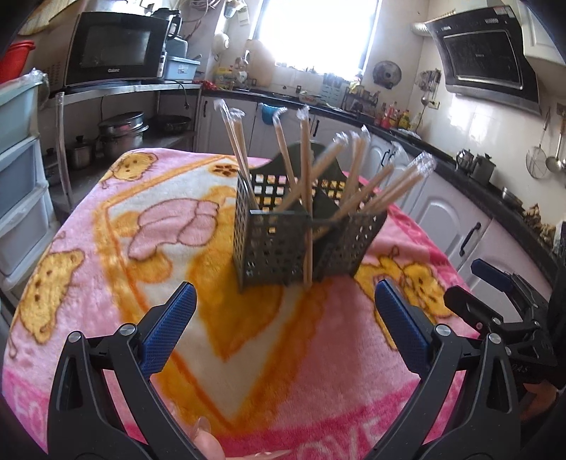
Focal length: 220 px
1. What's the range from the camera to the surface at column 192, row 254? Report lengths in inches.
About 10.8 in.
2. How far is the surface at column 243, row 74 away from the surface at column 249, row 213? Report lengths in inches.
About 70.9 in.
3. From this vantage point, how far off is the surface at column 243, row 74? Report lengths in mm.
About 1467 mm.
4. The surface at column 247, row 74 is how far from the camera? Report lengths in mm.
About 1621 mm.
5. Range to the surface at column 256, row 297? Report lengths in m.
About 0.244 m.
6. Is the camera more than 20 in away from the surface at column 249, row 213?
No.
